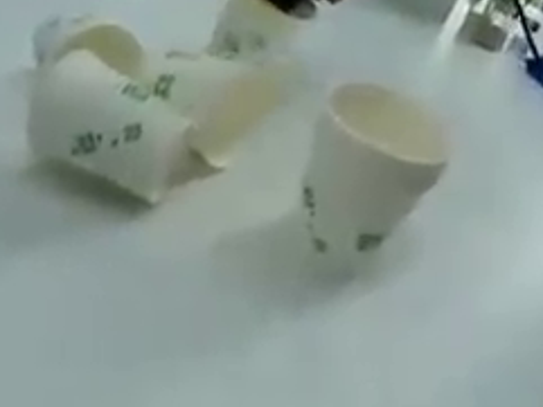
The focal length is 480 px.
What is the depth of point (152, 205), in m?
0.284
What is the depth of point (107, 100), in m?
0.247
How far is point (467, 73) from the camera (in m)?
0.631
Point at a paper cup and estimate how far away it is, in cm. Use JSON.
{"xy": [100, 122], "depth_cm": 24.6}
